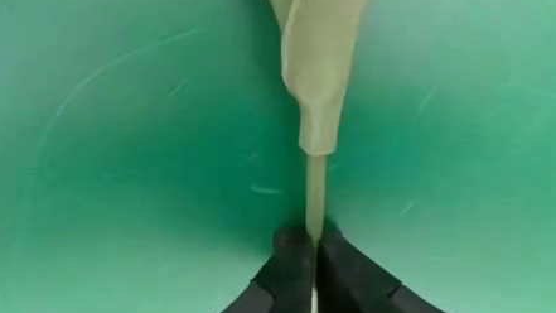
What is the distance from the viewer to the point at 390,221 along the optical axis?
0.105 metres

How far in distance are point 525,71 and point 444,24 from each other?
0.92 inches

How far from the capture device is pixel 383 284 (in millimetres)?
72

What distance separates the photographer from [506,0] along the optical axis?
3.51 inches

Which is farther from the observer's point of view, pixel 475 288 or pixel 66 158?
pixel 475 288

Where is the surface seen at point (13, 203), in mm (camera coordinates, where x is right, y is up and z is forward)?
(-64, -11, 95)

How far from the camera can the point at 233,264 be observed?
107 millimetres

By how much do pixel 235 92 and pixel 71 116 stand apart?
0.037 m

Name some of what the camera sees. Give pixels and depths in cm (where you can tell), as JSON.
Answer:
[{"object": "bare thin stem", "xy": [314, 202], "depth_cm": 9.7}, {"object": "leaf", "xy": [323, 47]}]

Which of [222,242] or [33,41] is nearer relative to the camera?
[33,41]

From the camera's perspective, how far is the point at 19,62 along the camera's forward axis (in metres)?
0.085

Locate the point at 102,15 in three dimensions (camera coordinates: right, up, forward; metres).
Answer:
(-0.036, 0.029, 0.084)

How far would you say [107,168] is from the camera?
9.5cm

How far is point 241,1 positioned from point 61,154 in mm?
53

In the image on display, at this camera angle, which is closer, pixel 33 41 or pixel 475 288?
pixel 33 41

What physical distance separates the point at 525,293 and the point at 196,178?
0.328 ft

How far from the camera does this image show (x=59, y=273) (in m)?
0.102

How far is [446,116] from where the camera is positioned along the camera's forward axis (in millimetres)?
97
